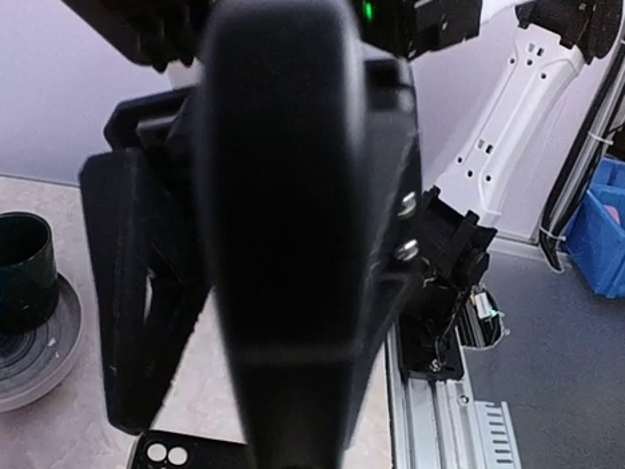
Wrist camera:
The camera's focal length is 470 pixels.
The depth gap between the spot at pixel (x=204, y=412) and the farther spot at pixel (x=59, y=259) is 11.1 centimetres.
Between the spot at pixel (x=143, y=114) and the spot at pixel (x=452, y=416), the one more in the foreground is the spot at pixel (x=143, y=114).
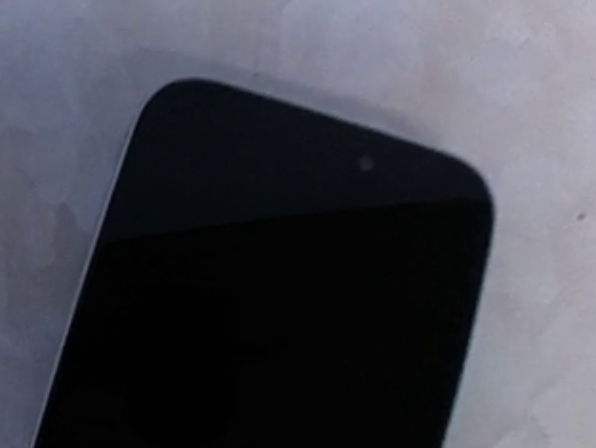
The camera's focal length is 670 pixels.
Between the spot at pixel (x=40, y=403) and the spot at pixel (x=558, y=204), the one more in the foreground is the spot at pixel (x=40, y=403).
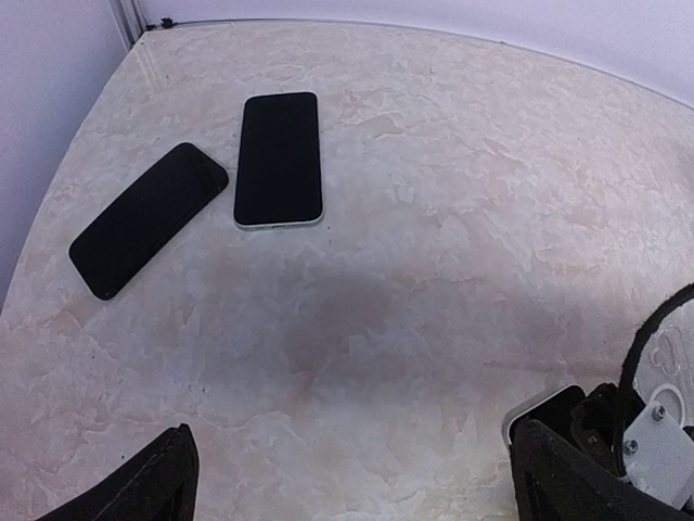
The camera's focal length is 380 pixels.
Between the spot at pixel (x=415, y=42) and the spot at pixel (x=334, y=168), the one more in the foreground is the spot at pixel (x=334, y=168).
